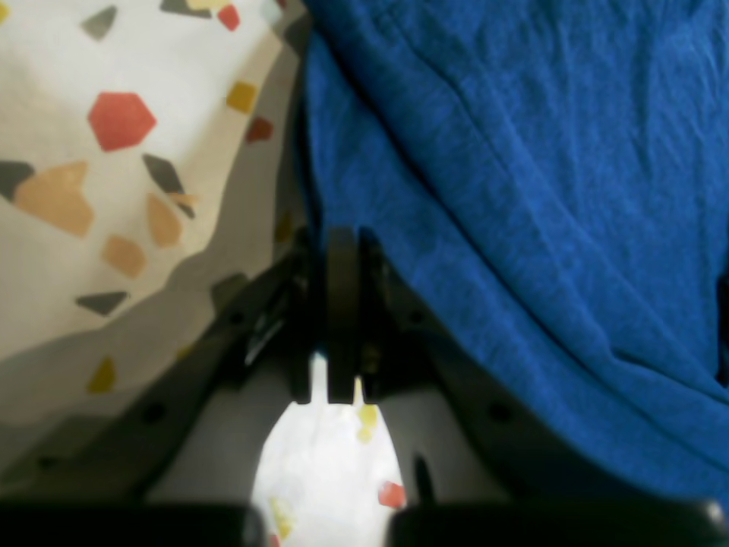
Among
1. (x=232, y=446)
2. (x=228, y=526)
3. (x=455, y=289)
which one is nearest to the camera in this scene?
(x=228, y=526)

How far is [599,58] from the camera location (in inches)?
7.61

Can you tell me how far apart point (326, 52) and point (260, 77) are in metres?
0.023

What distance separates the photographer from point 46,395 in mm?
82

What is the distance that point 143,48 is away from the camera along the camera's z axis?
93 millimetres

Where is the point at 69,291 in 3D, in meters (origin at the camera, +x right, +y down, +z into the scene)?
(-0.065, 0.004, 0.085)

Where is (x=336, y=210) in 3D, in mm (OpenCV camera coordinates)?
(-8, -18, 122)

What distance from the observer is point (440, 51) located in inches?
5.48

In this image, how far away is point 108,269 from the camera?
8.9 centimetres

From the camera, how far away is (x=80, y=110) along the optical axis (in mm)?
86

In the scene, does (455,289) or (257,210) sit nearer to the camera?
(257,210)

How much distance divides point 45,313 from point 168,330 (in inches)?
1.01

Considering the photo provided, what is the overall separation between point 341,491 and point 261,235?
77 millimetres

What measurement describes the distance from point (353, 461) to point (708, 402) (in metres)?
0.194

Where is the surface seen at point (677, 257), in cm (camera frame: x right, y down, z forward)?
(16.5, -0.8, 23.1)

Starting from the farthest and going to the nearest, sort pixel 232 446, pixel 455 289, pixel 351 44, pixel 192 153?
pixel 455 289, pixel 351 44, pixel 192 153, pixel 232 446

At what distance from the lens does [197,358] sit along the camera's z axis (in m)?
0.071

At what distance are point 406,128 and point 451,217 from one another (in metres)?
0.035

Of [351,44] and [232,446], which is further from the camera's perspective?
[351,44]

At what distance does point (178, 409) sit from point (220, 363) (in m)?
0.011

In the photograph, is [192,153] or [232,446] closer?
[232,446]

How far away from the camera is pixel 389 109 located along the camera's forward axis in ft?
0.425

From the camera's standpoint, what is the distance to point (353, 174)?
0.127 m
